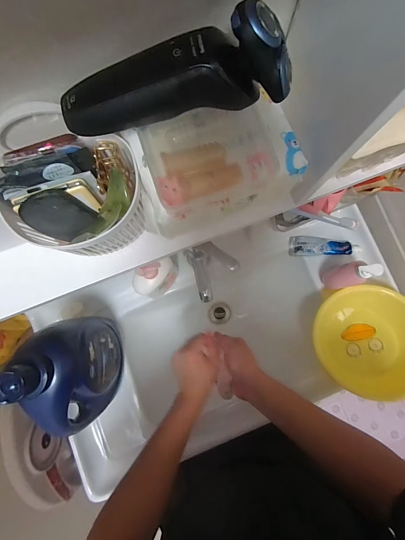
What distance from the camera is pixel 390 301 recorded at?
22.97 inches

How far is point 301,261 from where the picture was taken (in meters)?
0.686

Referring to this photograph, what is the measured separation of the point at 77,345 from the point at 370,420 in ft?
4.758

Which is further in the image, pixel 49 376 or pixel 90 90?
pixel 49 376

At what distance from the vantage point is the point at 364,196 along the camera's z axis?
54.2 centimetres

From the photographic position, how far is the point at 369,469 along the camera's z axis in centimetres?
38.4

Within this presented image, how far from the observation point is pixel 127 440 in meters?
0.611

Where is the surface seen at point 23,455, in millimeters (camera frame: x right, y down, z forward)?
(-371, 385, 585)

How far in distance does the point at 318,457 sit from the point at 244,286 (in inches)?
17.58

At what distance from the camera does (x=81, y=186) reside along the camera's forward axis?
9.37 inches

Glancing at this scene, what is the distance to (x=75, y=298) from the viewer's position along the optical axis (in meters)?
0.635

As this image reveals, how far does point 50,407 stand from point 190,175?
15.59 inches

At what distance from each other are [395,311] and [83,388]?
0.631m

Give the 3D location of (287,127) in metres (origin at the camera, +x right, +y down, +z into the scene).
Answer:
(0.076, -0.128, 0.241)

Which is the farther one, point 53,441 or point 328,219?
point 53,441

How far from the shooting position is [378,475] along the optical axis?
1.233 feet

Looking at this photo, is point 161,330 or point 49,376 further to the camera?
point 161,330

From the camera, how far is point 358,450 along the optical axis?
15.66 inches

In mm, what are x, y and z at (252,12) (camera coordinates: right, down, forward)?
(27, -142, 148)

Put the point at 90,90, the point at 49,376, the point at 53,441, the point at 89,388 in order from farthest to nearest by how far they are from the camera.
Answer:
the point at 53,441
the point at 89,388
the point at 49,376
the point at 90,90

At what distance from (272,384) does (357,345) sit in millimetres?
281

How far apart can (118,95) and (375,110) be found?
162mm

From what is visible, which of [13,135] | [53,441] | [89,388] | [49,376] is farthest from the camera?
[53,441]
